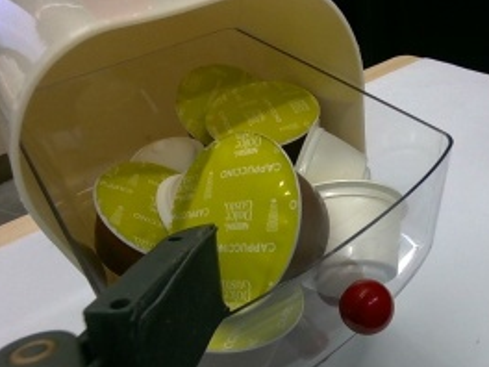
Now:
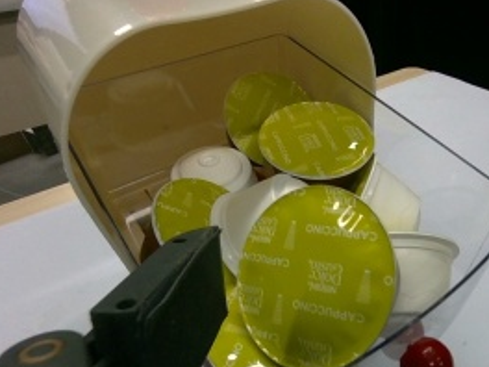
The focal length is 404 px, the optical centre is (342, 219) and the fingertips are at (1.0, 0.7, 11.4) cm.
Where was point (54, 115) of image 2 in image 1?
[6, 128]
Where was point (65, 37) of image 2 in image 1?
[27, 55]
